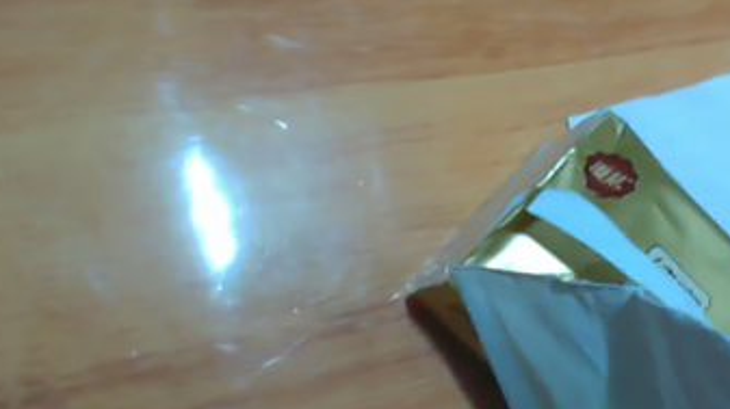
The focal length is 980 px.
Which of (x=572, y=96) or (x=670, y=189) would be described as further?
(x=572, y=96)

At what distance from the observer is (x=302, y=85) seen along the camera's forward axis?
0.37 metres

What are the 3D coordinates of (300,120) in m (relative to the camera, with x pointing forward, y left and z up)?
(0.368, 0.024, 0.031)

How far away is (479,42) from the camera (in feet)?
1.26

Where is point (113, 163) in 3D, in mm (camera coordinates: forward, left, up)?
(356, 86, 14)

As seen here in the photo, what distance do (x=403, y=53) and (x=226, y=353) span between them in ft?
0.43

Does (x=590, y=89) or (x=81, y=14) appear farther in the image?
(x=590, y=89)

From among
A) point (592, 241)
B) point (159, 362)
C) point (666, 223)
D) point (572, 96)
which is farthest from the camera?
point (572, 96)

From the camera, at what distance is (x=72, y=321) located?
34.5 centimetres

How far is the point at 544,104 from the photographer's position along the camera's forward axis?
385 millimetres

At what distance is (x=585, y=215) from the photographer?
30.0 centimetres

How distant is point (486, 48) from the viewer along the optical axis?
0.39 metres

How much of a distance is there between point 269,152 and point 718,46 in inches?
7.55

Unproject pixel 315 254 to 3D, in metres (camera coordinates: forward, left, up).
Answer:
(0.362, 0.018, -0.018)

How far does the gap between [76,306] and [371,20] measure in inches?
5.83

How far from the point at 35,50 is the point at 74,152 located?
37 millimetres

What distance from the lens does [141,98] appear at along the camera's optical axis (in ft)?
1.18

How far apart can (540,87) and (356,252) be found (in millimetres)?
99

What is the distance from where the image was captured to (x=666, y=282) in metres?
0.30

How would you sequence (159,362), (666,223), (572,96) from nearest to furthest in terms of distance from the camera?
(666,223) < (159,362) < (572,96)

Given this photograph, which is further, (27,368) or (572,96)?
(572,96)

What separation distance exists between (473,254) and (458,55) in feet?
0.33

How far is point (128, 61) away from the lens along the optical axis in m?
0.36
